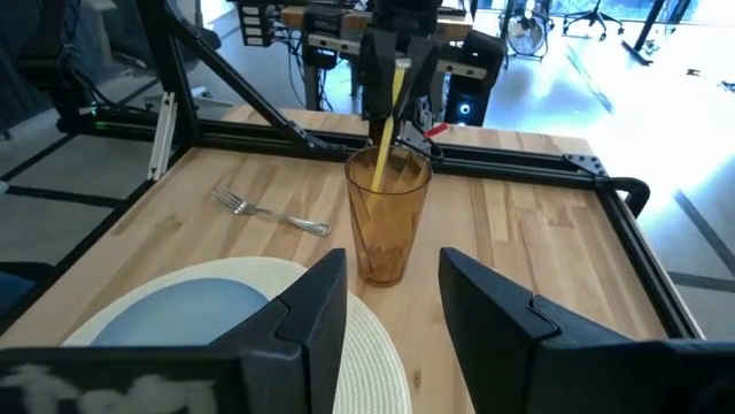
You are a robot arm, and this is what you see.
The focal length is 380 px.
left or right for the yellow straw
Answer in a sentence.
The side of the gripper that the yellow straw is on is the right.
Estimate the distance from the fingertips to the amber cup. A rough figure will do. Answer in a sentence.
The separation between the fingertips and the amber cup measures 26 cm.
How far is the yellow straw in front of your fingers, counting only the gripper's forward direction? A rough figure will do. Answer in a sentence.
The axial distance from the jaws to the yellow straw is 25 cm.
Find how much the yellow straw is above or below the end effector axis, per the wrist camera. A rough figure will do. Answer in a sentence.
In the end effector frame, the vertical misalignment between the approach axis and the yellow straw is 6 cm up.
